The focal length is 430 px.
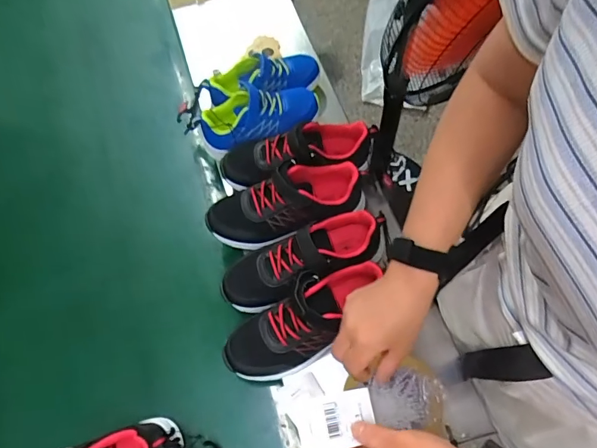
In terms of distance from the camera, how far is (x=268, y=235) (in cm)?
64.1

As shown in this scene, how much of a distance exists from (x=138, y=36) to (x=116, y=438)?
0.931 m

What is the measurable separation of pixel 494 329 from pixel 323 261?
0.724 ft

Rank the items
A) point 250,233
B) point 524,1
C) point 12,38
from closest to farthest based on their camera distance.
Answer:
point 524,1 → point 250,233 → point 12,38

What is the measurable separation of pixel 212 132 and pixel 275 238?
206 millimetres

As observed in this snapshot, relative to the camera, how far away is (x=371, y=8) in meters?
1.556

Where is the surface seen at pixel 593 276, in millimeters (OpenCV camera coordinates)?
(143, 26, 206)

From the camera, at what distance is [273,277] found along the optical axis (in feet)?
1.894

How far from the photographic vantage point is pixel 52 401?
2.135 ft

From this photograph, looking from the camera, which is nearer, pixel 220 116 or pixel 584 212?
pixel 584 212

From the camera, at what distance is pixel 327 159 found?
64.6cm

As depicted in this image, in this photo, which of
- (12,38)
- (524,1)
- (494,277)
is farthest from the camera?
(12,38)

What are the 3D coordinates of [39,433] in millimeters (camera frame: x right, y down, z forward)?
(-386, 313, 624)

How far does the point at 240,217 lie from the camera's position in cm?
64.2

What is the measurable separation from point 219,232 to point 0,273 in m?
0.380

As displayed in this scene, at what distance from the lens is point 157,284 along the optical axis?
747mm

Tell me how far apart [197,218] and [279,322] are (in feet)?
1.025

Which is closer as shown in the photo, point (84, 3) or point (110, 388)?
point (110, 388)

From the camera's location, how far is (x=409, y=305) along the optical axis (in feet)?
1.324

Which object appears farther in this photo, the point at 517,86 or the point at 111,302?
the point at 111,302

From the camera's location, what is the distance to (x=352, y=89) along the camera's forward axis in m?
1.654

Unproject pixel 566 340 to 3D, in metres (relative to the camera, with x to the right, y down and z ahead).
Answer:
(0.199, 0.087, 0.310)

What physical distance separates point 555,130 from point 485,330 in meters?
0.272
